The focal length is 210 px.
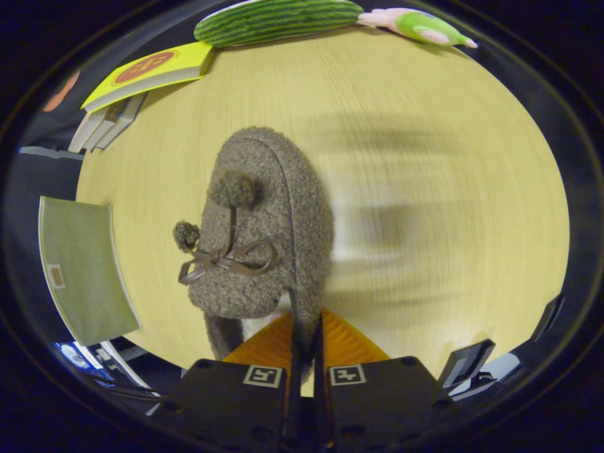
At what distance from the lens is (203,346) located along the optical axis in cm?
21.2

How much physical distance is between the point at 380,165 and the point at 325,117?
7.1cm

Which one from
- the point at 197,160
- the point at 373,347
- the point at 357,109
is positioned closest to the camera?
the point at 373,347

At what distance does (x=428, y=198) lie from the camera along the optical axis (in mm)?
137

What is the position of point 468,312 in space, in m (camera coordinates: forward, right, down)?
(0.123, 0.149, 0.086)

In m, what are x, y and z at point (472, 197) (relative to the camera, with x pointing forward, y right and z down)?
(0.124, 0.139, -0.030)

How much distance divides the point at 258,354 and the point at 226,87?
31.2 centimetres

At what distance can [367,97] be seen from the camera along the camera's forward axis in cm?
14.8

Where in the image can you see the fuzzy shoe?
(264,226)

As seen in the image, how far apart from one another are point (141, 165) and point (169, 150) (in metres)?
0.08

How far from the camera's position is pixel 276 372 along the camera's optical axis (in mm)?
62

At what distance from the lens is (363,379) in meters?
0.05

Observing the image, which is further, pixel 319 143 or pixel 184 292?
pixel 184 292

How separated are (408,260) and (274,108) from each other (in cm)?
20.3

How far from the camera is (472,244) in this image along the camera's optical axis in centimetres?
12.5

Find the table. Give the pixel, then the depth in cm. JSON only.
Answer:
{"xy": [431, 158], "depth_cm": 13.5}

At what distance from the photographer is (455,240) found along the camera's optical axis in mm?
130

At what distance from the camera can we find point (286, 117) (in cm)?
17.1

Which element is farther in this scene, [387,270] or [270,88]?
[270,88]
